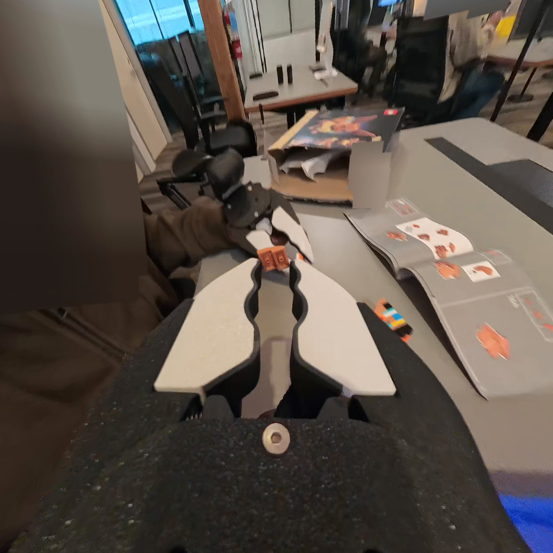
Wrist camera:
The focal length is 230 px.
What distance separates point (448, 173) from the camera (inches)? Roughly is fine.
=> Around 20 inches
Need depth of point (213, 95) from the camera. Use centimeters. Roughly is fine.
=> Around 347 centimeters
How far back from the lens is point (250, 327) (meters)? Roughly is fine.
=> Around 0.08 meters
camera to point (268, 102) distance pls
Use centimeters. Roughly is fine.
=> Around 154 centimeters
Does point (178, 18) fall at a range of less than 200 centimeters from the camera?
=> No
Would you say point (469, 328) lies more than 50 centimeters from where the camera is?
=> No
